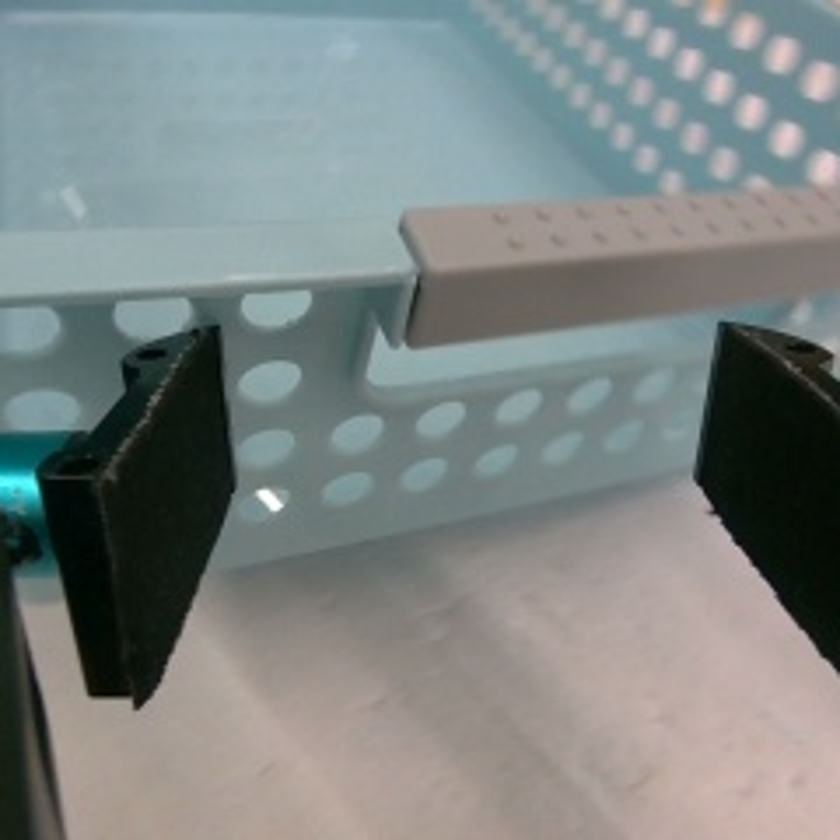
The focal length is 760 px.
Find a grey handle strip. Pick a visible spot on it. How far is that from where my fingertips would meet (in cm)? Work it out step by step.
Where the fingertips would meet: pixel (465, 463), depth: about 11.2 cm
Grey handle strip: pixel (533, 267), depth: about 9.7 cm
Forward = object depth - fingertip depth = 9.7 - 11.2 = -1.5 cm
Right of the fingertips: about 0.8 cm
Down from the fingertips: about -2.6 cm
Distance = sqrt(forward^2 + right^2 + down^2) = sqrt((-1.5)^2 + 0.8^2 + (-2.6)^2) = 3.1 cm
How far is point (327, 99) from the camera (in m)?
0.316
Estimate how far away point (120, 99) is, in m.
0.301
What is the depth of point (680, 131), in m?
0.249
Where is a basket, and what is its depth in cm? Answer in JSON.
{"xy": [491, 222], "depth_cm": 10.2}
